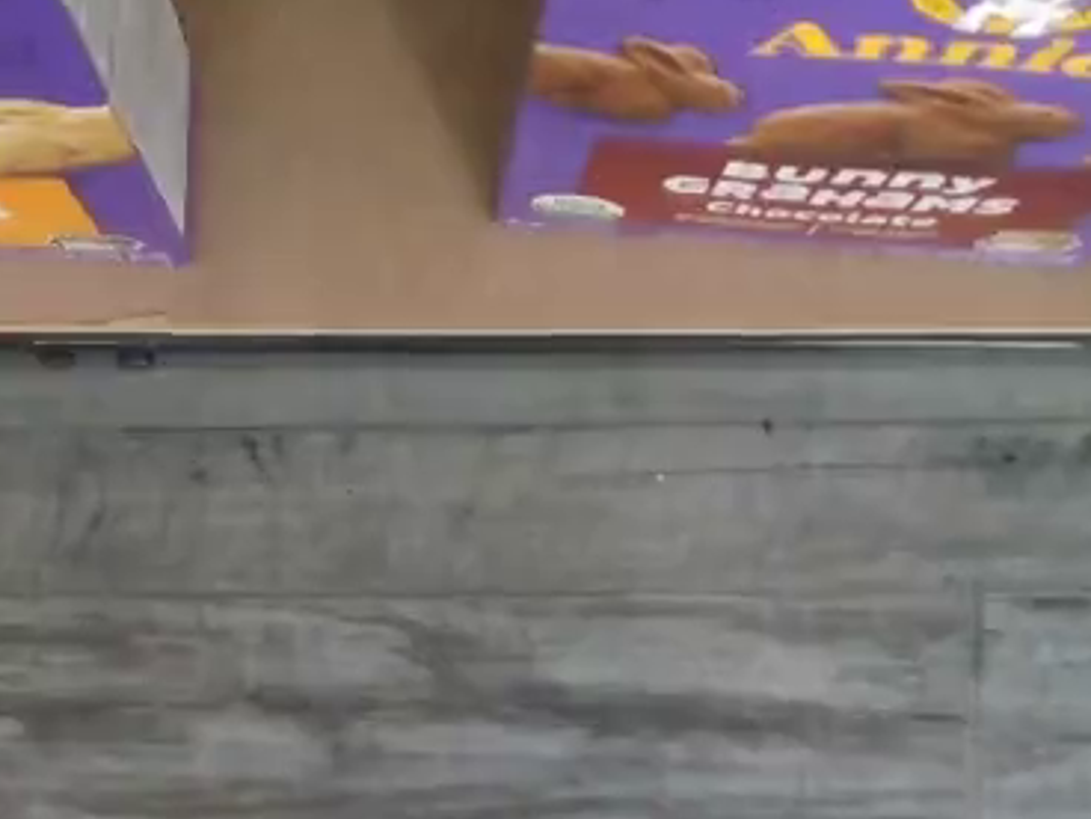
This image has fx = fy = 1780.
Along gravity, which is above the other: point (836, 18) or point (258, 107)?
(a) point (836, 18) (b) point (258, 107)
a
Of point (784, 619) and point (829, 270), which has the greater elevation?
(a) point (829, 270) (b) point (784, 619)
a
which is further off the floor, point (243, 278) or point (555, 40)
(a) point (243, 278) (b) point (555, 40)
b
